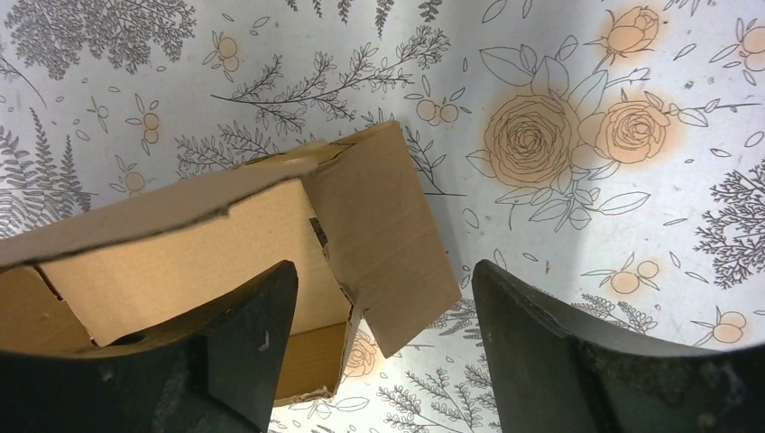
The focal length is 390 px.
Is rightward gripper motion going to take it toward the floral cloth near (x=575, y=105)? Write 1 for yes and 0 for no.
1
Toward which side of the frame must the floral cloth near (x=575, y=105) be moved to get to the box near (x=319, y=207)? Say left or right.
Left.
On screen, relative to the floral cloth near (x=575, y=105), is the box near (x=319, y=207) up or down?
Down.
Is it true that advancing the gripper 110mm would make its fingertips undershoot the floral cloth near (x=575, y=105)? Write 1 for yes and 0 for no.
0
